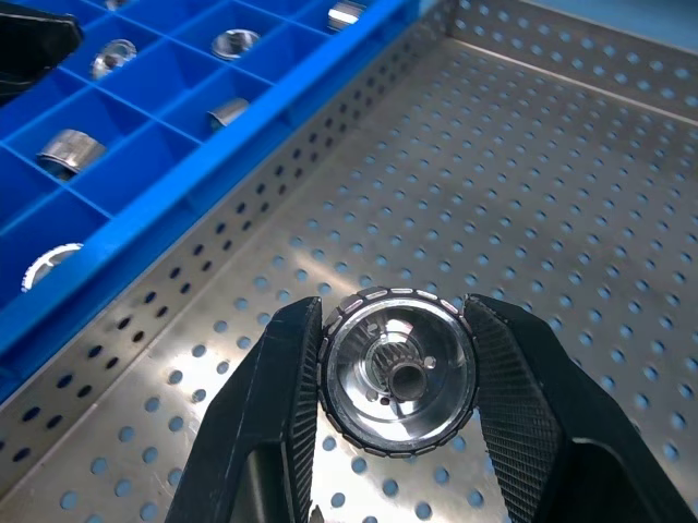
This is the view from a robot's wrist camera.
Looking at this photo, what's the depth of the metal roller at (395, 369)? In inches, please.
3.6 in.
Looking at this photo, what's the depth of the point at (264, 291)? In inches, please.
9.7 in.
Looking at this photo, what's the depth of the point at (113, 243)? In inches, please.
7.4 in.
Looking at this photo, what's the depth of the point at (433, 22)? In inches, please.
13.7 in.
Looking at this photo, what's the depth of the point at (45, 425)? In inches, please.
7.5 in.
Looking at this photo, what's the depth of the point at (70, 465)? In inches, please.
7.7 in.
